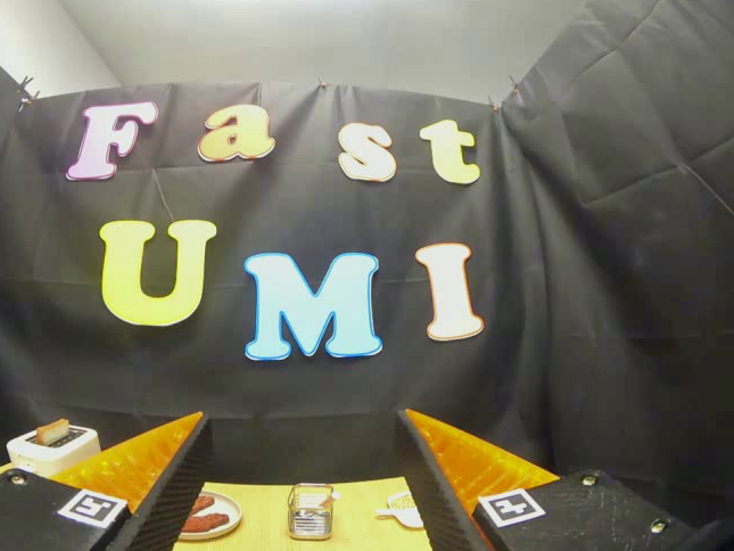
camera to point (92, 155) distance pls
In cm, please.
90.6 centimeters
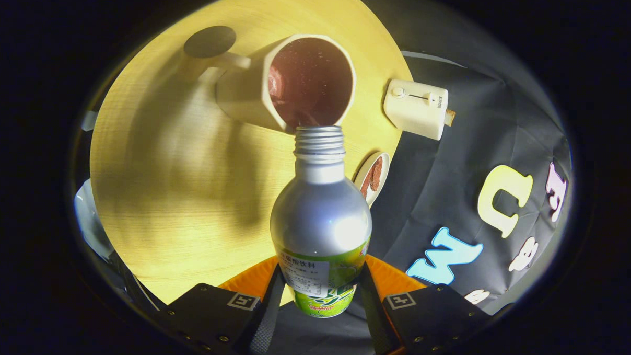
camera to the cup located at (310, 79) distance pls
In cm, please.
14.7 centimeters
